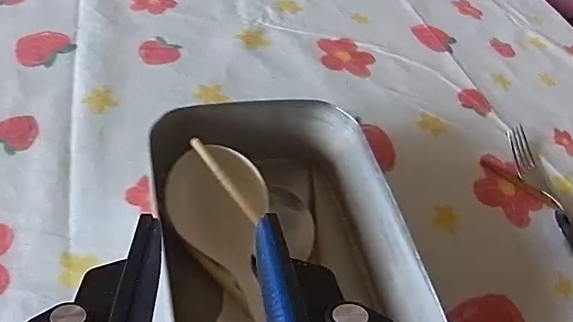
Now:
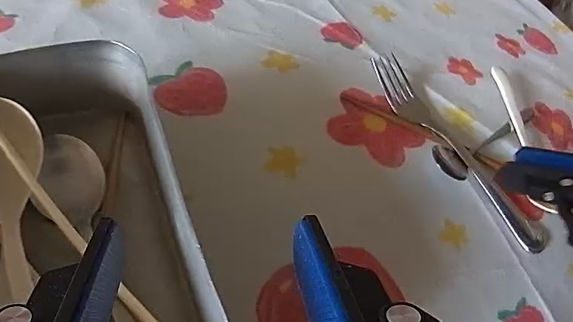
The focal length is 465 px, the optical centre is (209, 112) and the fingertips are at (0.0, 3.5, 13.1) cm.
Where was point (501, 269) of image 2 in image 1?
out of view
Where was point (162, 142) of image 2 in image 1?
[384, 199]
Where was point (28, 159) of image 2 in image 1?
[257, 209]
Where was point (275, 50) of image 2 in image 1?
[426, 112]
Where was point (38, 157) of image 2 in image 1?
[264, 207]
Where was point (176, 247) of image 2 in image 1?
[375, 291]
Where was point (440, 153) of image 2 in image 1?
[558, 218]
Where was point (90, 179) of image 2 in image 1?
[300, 227]
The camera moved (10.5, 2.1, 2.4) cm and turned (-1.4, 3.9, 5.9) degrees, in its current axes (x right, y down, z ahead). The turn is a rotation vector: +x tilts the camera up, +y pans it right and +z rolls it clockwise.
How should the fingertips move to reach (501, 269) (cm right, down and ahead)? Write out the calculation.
In image 1: out of view, so can't triangulate
Estimated depth ≈ 22.2 cm
Right of the camera ≈ 17.1 cm
Down from the camera ≈ 9.2 cm
Offset = (right, down, depth) − fingertips = (17.1, 9.2, 22.2) − (0.0, 3.5, 13.1) = (17.1, 5.7, 9.1) cm
Is that point where the fingertips would close? no
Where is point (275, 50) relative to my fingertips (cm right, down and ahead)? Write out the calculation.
In image 1: (426, 112)
Lens distortion: too large to triangulate
Estimated depth ≈ 34.7 cm
Right of the camera = (x − centre x) × depth / focal length = (275 − 209) × 34.7 / 465 = 4.9 cm
Down from the camera = (y − centre y) × depth / focal length = (50 − 112) × 34.7 / 465 = -4.6 cm
Offset = (right, down, depth) − fingertips = (4.9, -4.6, 34.7) − (0.0, 3.5, 13.1) = (4.9, -8.1, 21.6) cm
Is that point where the fingertips would close? no
